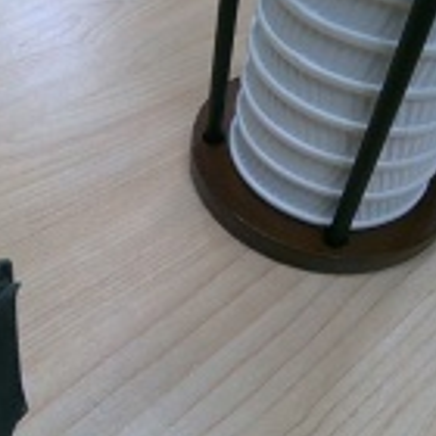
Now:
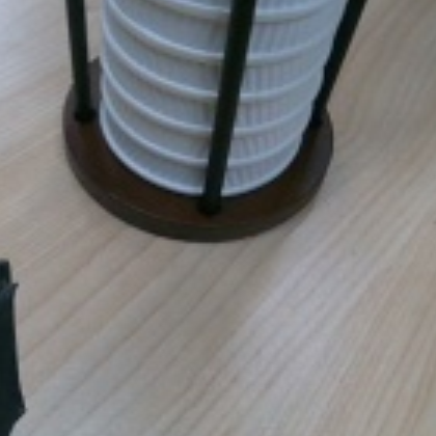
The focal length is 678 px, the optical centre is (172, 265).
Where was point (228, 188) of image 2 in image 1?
[357, 221]
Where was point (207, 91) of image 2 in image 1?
[354, 122]
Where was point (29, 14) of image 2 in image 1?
[159, 37]
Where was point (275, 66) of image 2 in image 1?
[427, 103]
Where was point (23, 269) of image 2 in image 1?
[145, 281]
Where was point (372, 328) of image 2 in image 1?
out of view
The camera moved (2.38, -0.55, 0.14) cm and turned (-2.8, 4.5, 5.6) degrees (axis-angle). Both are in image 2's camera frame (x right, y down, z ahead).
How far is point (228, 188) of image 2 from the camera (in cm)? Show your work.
In image 1: (357, 221)
Lens distortion: small
Corrected for the turn = (357, 221) rotated by (2.8, -4.5, -5.6) degrees = (295, 174)
Disparity in x = 295 − 228 = 67 px
Pixels from centre = 295 − 172 = 123 px
Depth = (focal length × move right − pixels from centre × move ahead) / disparity = (678 × 2.38 − 123 × 0.14) / 67 = (1613.64 − 17.22) / 67 = 1596.42 / 67 = 23.8 cm
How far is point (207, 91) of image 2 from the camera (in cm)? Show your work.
In image 1: (354, 122)
Lens distortion: small
Corrected for the turn = (354, 122) rotated by (2.8, -4.5, -5.6) degrees = (284, 75)
Disparity in x = 284 − 207 = 77 px
Pixels from centre = 284 − 172 = 112 px
Depth = (focal length × move right − pixels from centre × move ahead) / disparity = (678 × 2.38 − 112 × 0.14) / 77 = (1613.64 − 15.68) / 77 = 1597.96 / 77 = 20.8 cm
